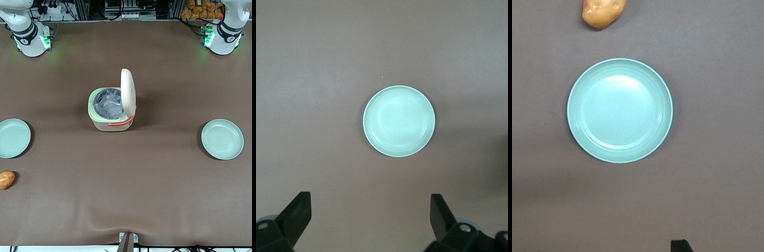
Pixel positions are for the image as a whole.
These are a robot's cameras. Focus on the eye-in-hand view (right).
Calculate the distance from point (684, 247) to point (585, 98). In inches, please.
Roughly 19.6 inches.
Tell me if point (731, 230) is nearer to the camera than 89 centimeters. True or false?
True.
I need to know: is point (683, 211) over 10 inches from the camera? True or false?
True.
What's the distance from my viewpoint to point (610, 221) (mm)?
Roughly 649 millimeters.
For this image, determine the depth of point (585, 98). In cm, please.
Roughly 60.1 centimeters.
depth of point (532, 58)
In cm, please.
Roughly 59.3 centimeters.
